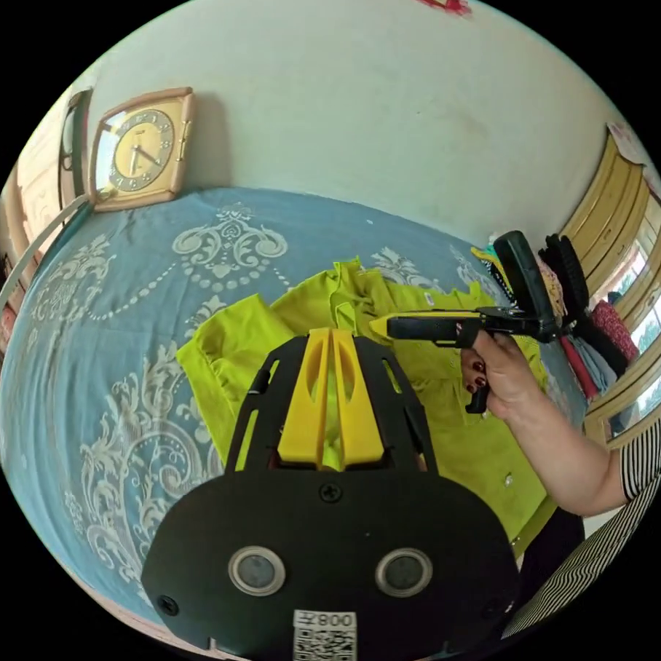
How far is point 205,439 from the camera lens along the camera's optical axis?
21.6 cm

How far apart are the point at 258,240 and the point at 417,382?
48.8cm

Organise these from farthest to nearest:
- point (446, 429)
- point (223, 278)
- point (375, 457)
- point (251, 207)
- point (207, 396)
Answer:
point (251, 207)
point (223, 278)
point (446, 429)
point (207, 396)
point (375, 457)

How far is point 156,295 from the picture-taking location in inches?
12.25

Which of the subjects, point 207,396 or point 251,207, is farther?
point 251,207

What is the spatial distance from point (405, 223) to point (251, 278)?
30.72 inches

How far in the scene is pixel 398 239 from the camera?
69.8 cm

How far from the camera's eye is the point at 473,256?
933mm

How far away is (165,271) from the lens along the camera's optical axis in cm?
34.9

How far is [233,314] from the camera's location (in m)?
0.295

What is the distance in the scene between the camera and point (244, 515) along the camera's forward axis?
0.038 metres

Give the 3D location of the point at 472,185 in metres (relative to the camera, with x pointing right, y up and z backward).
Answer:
(0.748, 0.773, -0.768)

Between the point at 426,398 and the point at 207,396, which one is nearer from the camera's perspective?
the point at 207,396

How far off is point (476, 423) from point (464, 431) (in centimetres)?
4.5

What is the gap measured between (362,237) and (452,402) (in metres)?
0.536

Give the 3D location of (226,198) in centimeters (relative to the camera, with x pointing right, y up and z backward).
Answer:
(-36.1, 46.6, -58.0)

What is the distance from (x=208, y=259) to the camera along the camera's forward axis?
39.9 centimetres

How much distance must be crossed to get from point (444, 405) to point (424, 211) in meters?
0.962

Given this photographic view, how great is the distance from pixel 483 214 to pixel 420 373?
121.0cm

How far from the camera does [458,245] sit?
938 mm

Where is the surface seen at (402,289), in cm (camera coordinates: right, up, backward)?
(18.8, 10.8, -50.7)

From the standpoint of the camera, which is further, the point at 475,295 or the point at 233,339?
the point at 475,295

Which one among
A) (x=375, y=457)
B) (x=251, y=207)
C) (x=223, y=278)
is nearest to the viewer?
(x=375, y=457)
